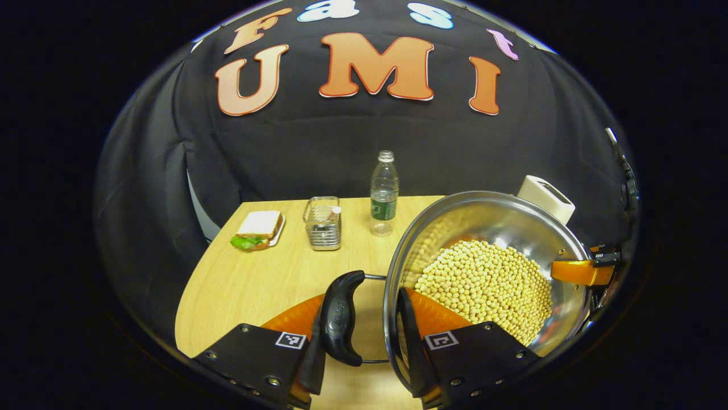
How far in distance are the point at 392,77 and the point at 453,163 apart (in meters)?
0.384

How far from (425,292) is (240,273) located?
14.45 inches

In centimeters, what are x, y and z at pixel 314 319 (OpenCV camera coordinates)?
(-2.9, 7.5, 8.6)

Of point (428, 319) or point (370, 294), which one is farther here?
point (370, 294)

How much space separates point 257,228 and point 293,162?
30.6 centimetres

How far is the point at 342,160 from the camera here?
56.9 centimetres

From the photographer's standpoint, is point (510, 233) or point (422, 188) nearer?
point (510, 233)

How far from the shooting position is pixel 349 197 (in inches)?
26.32

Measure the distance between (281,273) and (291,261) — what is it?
3.7 cm

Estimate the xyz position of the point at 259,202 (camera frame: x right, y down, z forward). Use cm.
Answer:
(-37.3, -2.4, 57.2)

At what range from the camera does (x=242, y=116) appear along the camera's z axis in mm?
436

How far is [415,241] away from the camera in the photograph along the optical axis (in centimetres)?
14.9

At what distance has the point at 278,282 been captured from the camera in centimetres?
30.3

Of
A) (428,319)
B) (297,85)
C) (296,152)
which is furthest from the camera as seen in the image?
(296,152)

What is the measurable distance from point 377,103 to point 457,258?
1.582 feet

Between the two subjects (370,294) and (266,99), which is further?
(266,99)

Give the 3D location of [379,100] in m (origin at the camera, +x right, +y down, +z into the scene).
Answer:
(0.045, -0.347, 0.432)

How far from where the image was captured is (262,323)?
0.218 m

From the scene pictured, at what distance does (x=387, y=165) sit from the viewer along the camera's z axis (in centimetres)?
34.1

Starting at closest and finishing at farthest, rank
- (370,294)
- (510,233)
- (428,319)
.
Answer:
(428,319) < (510,233) < (370,294)

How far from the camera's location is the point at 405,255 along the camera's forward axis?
132 mm

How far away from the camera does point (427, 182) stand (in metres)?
0.622

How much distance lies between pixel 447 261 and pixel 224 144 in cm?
77.4
